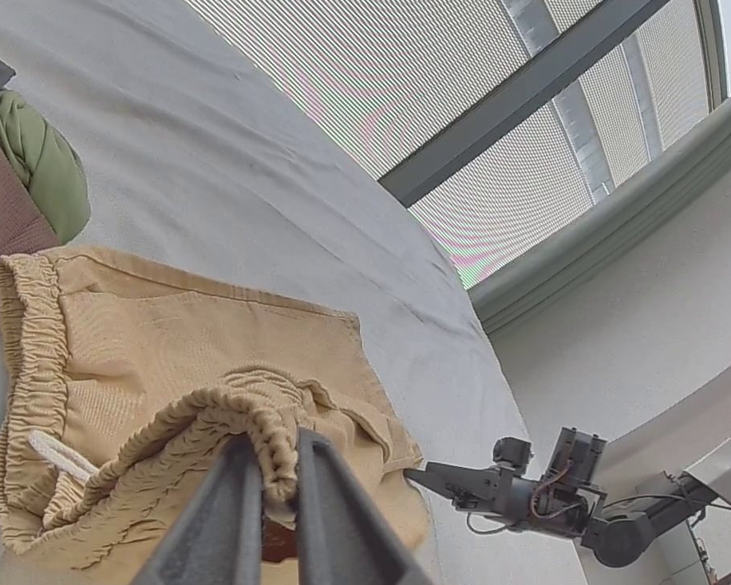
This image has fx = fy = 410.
Along the viewing direction, how far away is the spot at pixel (x=386, y=387) (m)?
=> 0.60m.
How much distance separates the camera from the spot at pixel (x=470, y=229) (m)?
=> 1.81m.
Along the viewing direction, how far away is the spot at pixel (x=171, y=153) (m)?
=> 0.43m.
Tell me if the spot at pixel (x=511, y=413) is nearer to the camera than 0.5m.
=> No.
Report the depth value at the spot at pixel (x=551, y=33). In m, please.
=> 1.34m.
Estimate the distance from the camera to the spot at pixel (x=14, y=3). In m, please.
=> 0.28m.
Measure how far the spot at pixel (x=14, y=3) and the spot at pixel (x=551, y=33) are from each other. In m, please.
=> 1.66m.
